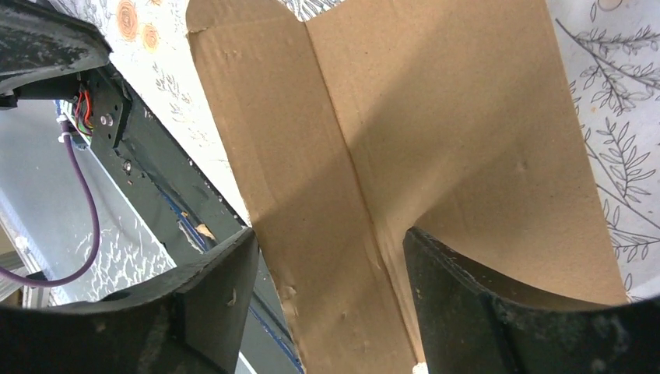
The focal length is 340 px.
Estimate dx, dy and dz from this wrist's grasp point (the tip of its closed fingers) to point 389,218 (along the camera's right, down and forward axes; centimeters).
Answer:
(2.7, -0.5, 0.9)

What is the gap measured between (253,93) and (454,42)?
0.084m

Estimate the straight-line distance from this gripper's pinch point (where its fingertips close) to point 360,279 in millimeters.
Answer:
25

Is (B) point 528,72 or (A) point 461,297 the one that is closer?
(A) point 461,297

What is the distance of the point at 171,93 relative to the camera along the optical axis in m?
0.319

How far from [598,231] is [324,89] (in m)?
0.124

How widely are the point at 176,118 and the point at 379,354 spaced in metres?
0.282

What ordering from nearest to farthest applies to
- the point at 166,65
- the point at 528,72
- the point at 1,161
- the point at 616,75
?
the point at 528,72 < the point at 616,75 < the point at 166,65 < the point at 1,161

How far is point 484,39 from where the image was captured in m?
0.130

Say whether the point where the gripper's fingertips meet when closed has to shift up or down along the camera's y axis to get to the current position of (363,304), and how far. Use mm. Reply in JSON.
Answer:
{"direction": "down", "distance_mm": 33}

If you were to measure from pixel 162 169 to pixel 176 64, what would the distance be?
0.111 m

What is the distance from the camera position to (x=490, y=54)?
130 millimetres

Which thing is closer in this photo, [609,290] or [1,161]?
[609,290]

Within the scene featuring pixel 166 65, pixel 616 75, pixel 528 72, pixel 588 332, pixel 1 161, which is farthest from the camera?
pixel 1 161

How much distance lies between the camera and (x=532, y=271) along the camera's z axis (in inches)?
5.35

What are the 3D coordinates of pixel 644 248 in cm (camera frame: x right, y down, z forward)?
(14.9, 2.7, 15.9)

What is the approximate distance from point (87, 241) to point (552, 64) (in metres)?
0.593

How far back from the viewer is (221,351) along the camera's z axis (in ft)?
0.332

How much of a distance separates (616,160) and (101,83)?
450mm

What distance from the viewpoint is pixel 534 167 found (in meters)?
0.128

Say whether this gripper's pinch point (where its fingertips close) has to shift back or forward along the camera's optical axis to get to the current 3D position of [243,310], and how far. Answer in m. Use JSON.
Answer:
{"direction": "back", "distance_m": 0.025}

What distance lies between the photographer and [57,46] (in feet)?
0.348

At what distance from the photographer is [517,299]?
0.068 meters

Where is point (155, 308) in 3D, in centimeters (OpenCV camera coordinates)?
(-3.5, 2.3, 6.5)

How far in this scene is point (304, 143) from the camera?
14.6 centimetres

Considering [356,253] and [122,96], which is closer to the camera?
[356,253]

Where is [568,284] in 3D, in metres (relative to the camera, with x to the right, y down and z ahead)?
(0.093, 0.037, 0.131)
